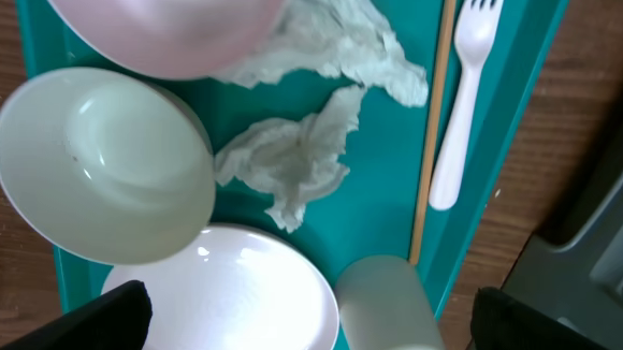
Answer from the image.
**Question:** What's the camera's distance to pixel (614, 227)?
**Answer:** Around 222 millimetres.

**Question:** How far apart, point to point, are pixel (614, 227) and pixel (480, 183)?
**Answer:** Around 85 millimetres.

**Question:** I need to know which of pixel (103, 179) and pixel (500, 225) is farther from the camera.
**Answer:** Pixel (500, 225).

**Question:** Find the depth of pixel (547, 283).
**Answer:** Around 263 millimetres.

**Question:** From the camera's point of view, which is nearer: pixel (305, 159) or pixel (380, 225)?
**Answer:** Pixel (305, 159).

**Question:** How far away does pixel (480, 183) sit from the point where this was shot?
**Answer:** Around 247 millimetres.

